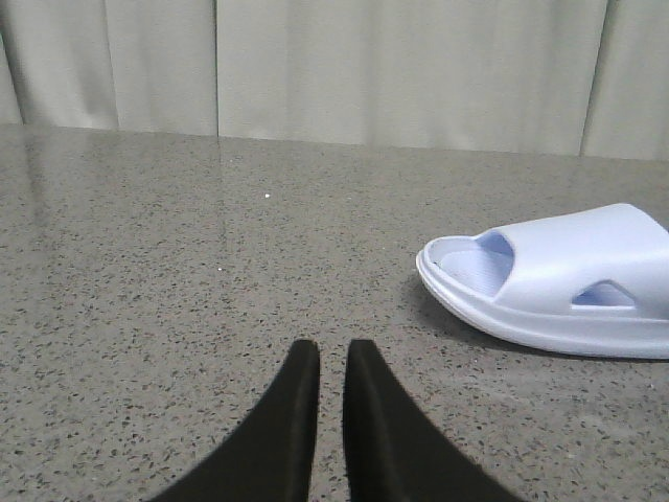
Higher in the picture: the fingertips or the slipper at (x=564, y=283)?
the slipper at (x=564, y=283)
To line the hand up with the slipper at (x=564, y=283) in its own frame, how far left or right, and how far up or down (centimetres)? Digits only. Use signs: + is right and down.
(+11.5, +4.2)
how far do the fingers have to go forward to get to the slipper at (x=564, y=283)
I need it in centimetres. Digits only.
13.1
